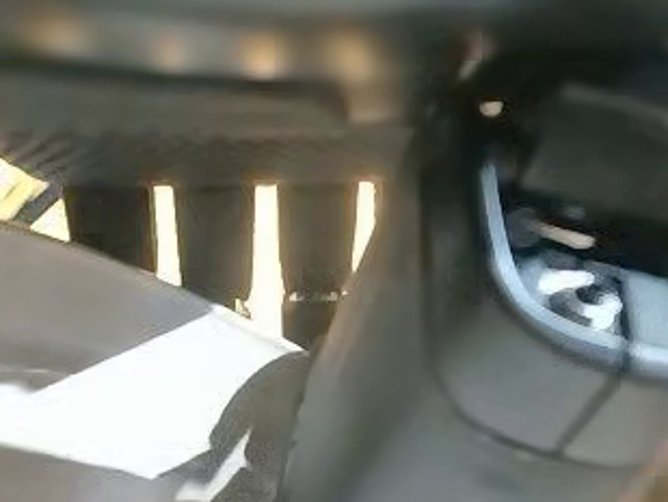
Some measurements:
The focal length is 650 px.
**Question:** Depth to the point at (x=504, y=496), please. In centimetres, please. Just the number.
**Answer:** 6.3

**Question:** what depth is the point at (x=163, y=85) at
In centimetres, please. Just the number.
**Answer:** 6.3

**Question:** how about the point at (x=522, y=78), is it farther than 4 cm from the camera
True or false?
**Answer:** True.

